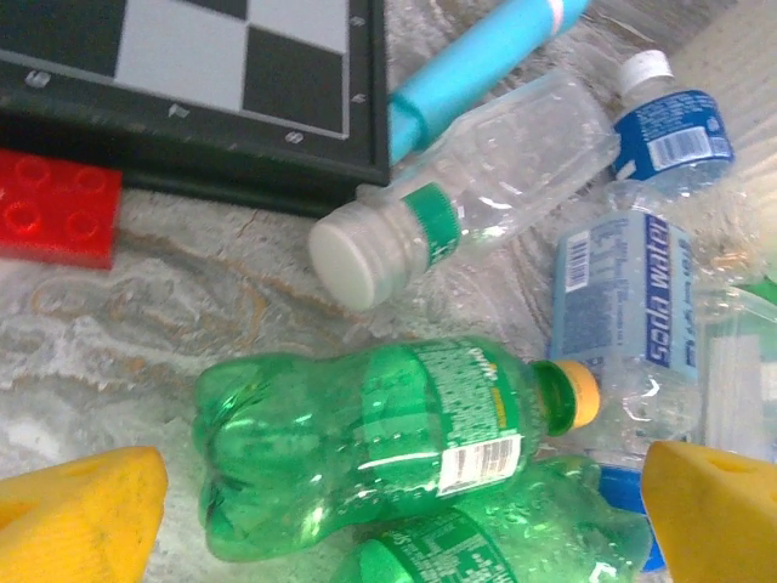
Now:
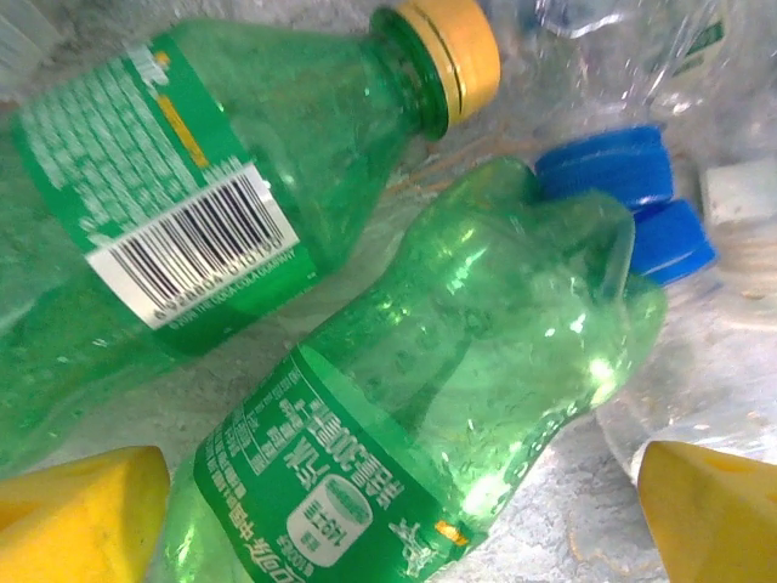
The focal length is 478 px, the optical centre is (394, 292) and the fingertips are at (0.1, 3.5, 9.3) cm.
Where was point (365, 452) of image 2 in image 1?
out of view
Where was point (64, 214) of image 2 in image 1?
[443, 426]
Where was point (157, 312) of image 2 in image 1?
[447, 487]
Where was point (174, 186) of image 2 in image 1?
[488, 432]
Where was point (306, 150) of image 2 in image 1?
[531, 433]
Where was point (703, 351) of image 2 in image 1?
out of view
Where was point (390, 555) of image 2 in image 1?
out of view
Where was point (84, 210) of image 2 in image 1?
[451, 429]
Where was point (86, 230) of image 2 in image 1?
[448, 438]
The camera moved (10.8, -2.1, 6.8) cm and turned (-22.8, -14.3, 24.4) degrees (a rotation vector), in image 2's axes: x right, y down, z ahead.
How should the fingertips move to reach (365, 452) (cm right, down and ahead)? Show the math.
In image 1: out of view, so can't triangulate
Depth ≈ 7.5 cm
Right of the camera = (x - centre x) × depth / focal length = (365 - 394) × 7.5 / 478 = -0.5 cm
Down from the camera = (y - centre y) × depth / focal length = (452 - 292) × 7.5 / 478 = 2.5 cm
From the fingertips = (right, down, depth) - fingertips = (-0.5, 2.5, 7.5) - (0.1, 3.5, 9.3) = (-0.6, -1.0, -1.8) cm
Between the fingers? maybe
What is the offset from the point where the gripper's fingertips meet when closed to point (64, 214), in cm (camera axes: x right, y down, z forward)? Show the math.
In image 1: (443, 426)
Lens distortion: small
Without the rotation = (443, 426) rotated by (22.8, 14.3, -24.4) degrees = (578, 179)
Parallax in x = 578 - 64 = 514 px
Pixels from centre = 578 - 394 = 184 px
Depth = (focal length × move right - pixels from centre × move ahead) / parallax = (478 × 10.8 - 184 × 6.8) / 514 = (5162.4 - 1251.2) / 514 = 3911.2 / 514 = 7.6 cm
Right of the camera = (x - centre x) × depth / focal length = (64 - 394) × 7.6 / 478 = -5.2 cm
Down from the camera = (y - centre y) × depth / focal length = (214 - 292) × 7.6 / 478 = -1.2 cm
From the fingertips = (right, down, depth) - fingertips = (-5.2, -1.2, 7.6) - (0.1, 3.5, 9.3) = (-5.3, -4.7, -1.7) cm
Between the fingers? no
